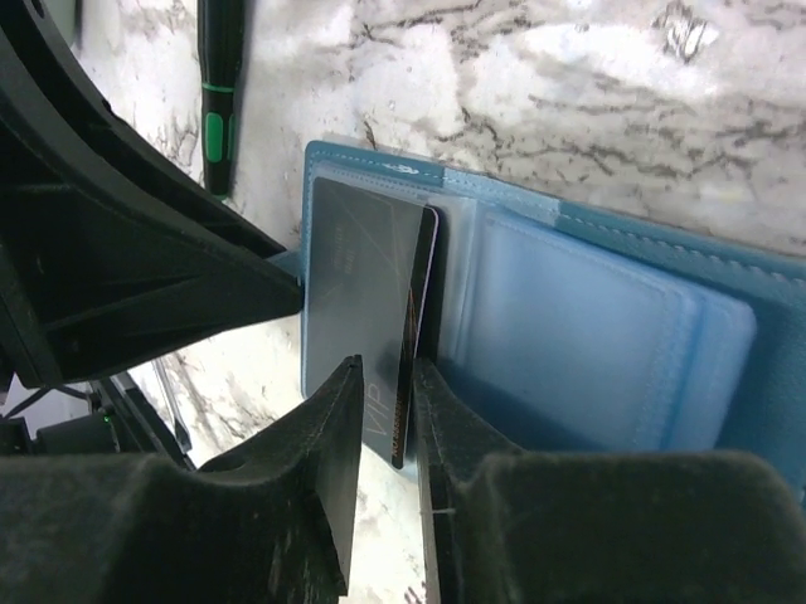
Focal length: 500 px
lateral offset of the black credit card at (373, 239) from the gripper fingers?
It comes to 0.4 cm to the left.
What distance separates the black credit card at (373, 239) from the camera?
Somewhere near 14.8 cm.
